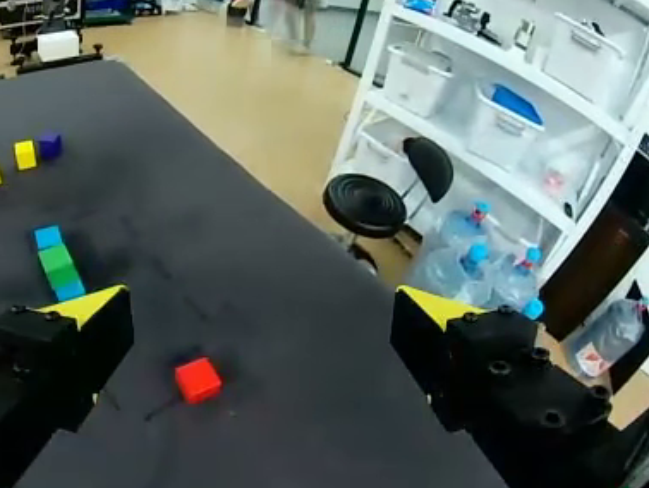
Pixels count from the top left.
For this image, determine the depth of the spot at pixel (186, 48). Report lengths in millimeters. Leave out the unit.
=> 2712
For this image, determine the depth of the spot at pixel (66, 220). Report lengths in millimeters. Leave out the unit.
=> 377
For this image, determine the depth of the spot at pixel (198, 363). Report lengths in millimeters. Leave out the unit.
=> 299
